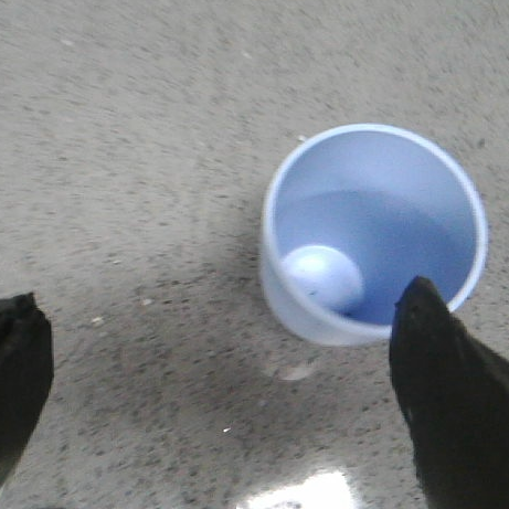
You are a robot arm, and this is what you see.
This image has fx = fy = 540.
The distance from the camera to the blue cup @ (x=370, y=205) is 24.7 centimetres.
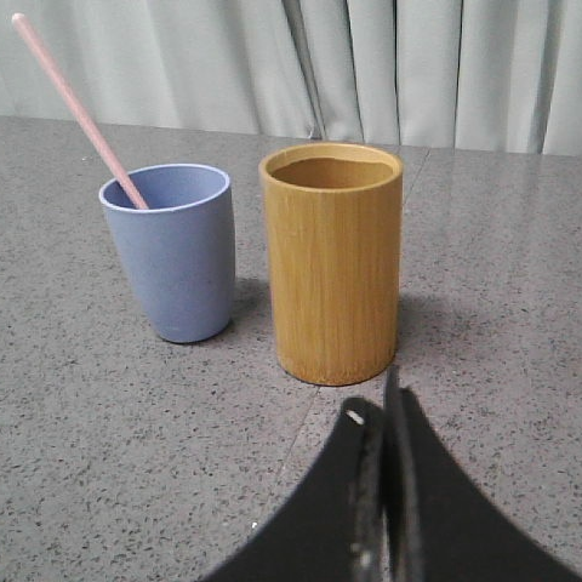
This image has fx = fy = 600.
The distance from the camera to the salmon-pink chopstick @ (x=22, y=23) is 31.7 centimetres.
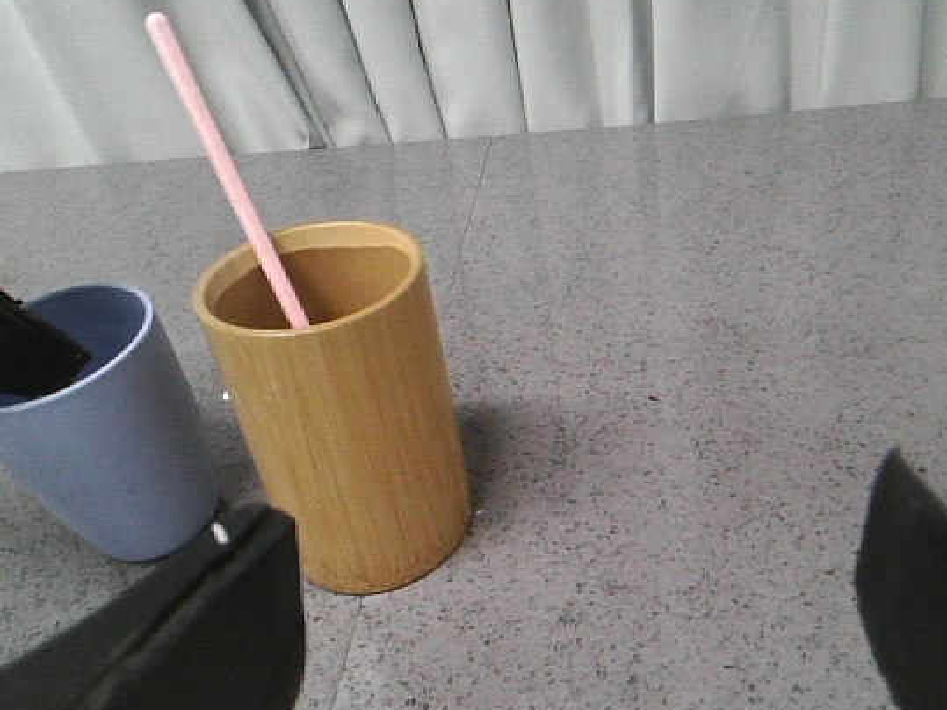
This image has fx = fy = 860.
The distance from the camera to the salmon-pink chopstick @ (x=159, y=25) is 31.2 centimetres.
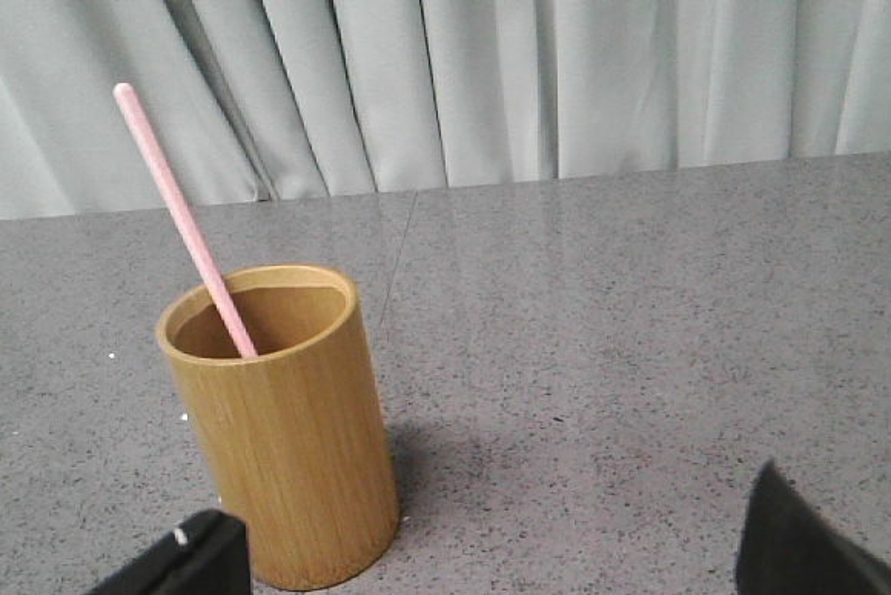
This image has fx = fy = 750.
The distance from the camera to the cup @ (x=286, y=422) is 30.0 centimetres.
